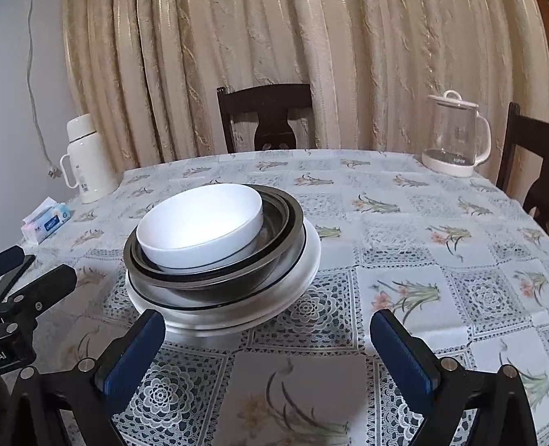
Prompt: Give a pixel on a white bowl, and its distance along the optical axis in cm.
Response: [200, 226], 24.8 cm

